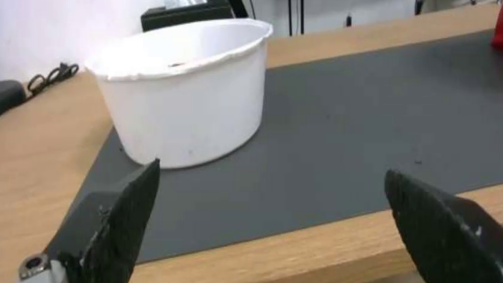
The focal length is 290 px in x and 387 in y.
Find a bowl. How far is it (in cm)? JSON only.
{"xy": [183, 92], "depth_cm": 28.2}
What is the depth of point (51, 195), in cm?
32.6
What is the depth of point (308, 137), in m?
0.357
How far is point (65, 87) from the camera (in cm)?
65.4
